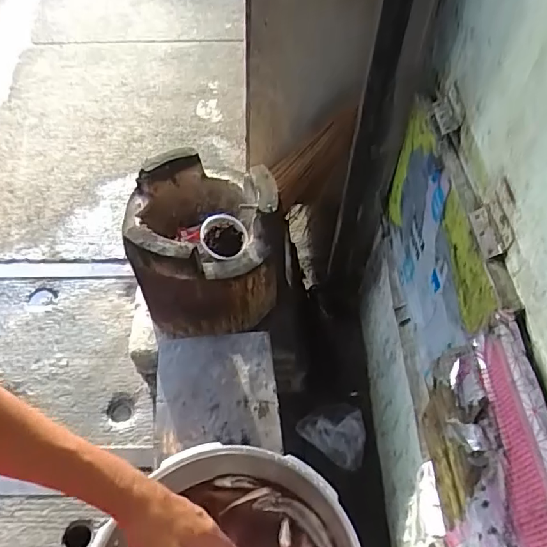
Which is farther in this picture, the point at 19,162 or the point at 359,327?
the point at 19,162

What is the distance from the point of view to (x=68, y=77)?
94.58 inches

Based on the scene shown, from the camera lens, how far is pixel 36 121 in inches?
83.00

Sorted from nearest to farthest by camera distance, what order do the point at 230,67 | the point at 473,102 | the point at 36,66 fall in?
1. the point at 473,102
2. the point at 230,67
3. the point at 36,66

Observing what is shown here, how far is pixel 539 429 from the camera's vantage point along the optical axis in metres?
0.455

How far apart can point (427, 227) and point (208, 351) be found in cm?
44.2

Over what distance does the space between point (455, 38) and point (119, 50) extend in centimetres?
211.3

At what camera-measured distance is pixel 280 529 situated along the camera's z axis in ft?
2.132

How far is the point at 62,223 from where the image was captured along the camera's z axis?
171.6 cm

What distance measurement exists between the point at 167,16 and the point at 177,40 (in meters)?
0.316

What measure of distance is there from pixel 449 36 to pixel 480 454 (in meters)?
0.600

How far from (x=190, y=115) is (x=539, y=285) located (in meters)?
1.827

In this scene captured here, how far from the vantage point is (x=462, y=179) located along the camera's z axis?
2.255 ft

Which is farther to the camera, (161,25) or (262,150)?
(161,25)

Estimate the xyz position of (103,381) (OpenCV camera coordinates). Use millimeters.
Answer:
(-444, 281, 1330)

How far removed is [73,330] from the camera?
4.757ft

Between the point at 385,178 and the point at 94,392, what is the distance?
0.896 metres

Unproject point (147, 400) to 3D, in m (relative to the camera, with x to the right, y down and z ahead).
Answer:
(-0.321, 0.326, 1.303)

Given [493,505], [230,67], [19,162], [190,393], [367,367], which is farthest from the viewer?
[230,67]

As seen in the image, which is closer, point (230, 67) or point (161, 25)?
point (230, 67)

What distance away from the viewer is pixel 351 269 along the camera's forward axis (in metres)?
1.354

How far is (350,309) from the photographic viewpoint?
54.28 inches

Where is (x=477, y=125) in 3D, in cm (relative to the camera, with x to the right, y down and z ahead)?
(26.9, -19.6, 67.5)
